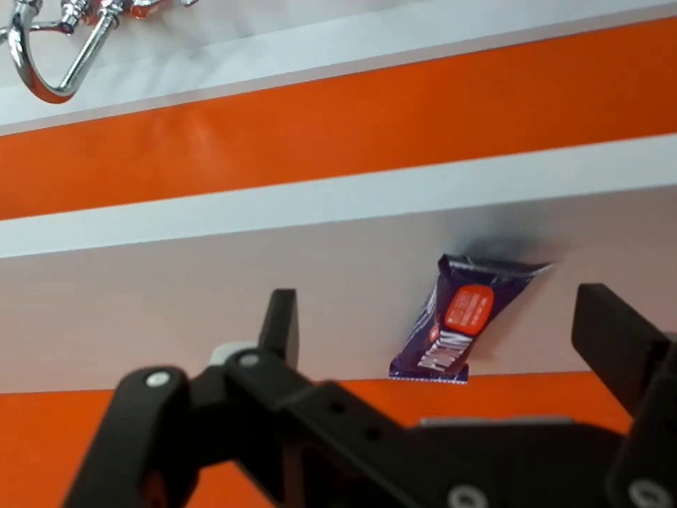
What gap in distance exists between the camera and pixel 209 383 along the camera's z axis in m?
0.11

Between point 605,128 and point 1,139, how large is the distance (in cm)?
78.8

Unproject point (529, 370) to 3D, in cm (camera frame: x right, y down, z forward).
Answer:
(13.4, 8.2, 36.1)

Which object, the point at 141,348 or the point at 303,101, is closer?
the point at 141,348

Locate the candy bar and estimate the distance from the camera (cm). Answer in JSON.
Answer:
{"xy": [460, 317], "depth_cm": 23.7}

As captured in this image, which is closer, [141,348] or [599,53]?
[141,348]

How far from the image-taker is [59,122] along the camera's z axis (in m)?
0.72

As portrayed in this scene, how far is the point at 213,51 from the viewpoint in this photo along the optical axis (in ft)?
2.35

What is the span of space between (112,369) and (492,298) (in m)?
0.30

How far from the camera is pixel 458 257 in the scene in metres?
0.23

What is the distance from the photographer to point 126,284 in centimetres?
28.4

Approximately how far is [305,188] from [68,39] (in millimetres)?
638

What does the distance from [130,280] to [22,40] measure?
0.36m

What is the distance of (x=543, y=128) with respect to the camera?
0.53 meters

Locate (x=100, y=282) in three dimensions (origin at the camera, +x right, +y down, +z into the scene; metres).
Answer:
(-0.131, 0.016, 0.284)

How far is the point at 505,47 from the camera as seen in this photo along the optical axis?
1.980 ft

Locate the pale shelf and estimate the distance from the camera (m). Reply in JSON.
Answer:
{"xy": [165, 303], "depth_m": 0.299}

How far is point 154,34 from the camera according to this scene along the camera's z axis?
71.6 cm
